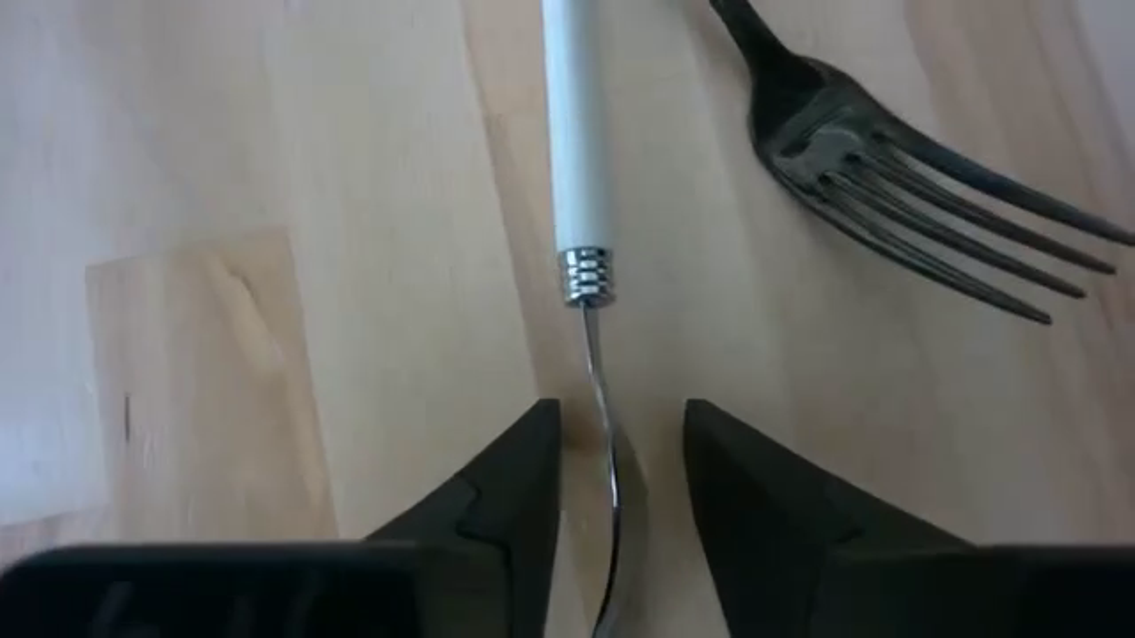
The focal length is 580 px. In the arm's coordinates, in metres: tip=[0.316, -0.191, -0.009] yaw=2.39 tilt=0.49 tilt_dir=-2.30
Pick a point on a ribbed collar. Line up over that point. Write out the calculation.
Ribbed collar: pixel (587, 277)
Going straight down, the gripper lands at: (625, 424)
Gap right in the image ≈ -0.007 m
Gap up in the image ≈ 0.026 m
Image right, in the arm's axes = (cos(yaw), sin(yaw)) = (cos(2.39), sin(2.39)) = (-0.731, 0.683)
Image up, in the arm's axes = (-sin(yaw), cos(yaw)) = (-0.683, -0.731)
Move = gap right × image right + gap up × image up = -0.007 × (-0.731, 0.683) + 0.026 × (-0.683, -0.731) = (-0.013, -0.024) m
Target = tip + move = (0.316, -0.191) + (-0.013, -0.024) = (0.303, -0.215) m
Length of the move = √((-0.013)² + (-0.024)²) = 0.027 m
Lined up before moving (within 0.02 m)? 0.027 ≥ 0.02, so no
